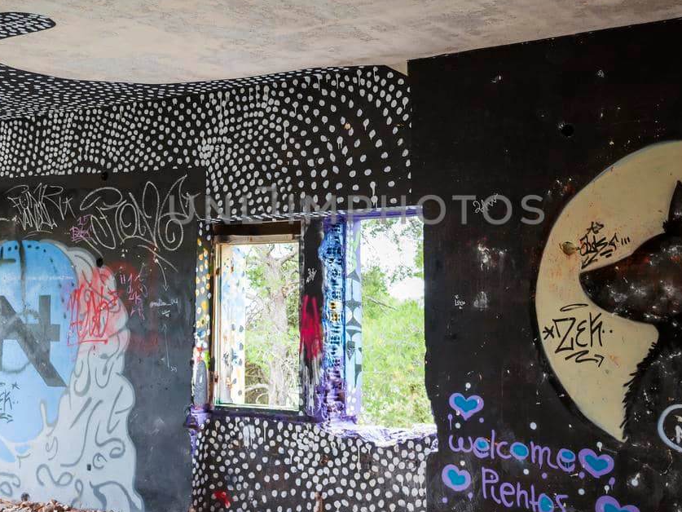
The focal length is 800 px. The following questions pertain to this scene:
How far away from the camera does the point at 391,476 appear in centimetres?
506

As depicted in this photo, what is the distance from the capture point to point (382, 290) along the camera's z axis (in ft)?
31.6

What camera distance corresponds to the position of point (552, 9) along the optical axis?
4.02 meters

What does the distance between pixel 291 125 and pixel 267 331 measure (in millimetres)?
2188

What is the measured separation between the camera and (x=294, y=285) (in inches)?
252

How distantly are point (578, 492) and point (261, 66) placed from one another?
3.15 metres

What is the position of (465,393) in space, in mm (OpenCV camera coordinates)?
(736, 804, 4768)

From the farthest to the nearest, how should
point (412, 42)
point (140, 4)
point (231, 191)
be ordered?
point (231, 191)
point (412, 42)
point (140, 4)

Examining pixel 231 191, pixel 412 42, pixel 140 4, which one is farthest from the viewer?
pixel 231 191

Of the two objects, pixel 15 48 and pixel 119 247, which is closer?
pixel 15 48

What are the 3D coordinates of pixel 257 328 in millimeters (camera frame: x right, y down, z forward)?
(-732, 632, 7086)

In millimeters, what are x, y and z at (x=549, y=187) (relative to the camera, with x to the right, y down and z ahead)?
(1193, -396, 4548)

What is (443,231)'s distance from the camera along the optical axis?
4.90 meters

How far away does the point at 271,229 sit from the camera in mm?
5672

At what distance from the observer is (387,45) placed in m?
4.66

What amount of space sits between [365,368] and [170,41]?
23.9 ft

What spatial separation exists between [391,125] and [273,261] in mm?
2154

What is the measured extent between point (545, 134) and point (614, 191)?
1.70ft

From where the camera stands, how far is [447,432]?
4.83 meters

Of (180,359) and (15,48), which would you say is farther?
(180,359)

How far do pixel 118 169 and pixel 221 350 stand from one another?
1650 mm

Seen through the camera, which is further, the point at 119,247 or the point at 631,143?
the point at 119,247

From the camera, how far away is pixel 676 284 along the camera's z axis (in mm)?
4162
